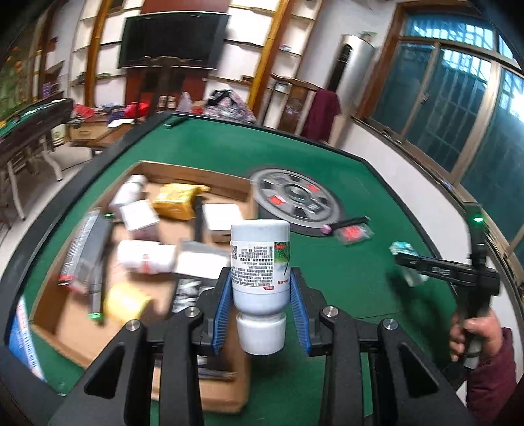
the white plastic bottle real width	1.2 in
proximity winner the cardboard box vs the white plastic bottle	the white plastic bottle
